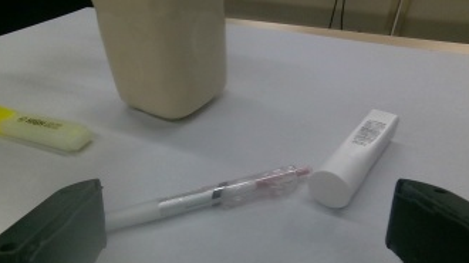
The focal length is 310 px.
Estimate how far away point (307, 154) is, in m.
0.216
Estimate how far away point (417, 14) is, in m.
1.235
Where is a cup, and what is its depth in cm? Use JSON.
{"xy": [165, 57], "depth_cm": 21.6}
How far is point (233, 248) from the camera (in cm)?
16.2
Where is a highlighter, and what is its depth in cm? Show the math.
Location: (29, 130)
Edge pixels: (27, 141), (33, 115)
Apparent size = sqrt((33 - 27)^2 + (141 - 115)^2) = 27 px
Real size ≈ 2.2 cm
Distance from the camera = focal length * real size / apparent size = 310 * 2.2 / 27 = 25.3 cm
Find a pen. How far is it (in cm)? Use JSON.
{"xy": [208, 196], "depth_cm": 18.0}
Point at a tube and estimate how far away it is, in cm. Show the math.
Location: (354, 155)
Edge pixels: (340, 147), (372, 169)
Apparent size = sqrt((372 - 340)^2 + (169 - 147)^2) = 39 px
Real size ≈ 2.3 cm
Distance from the camera = focal length * real size / apparent size = 310 * 2.3 / 39 = 18.3 cm
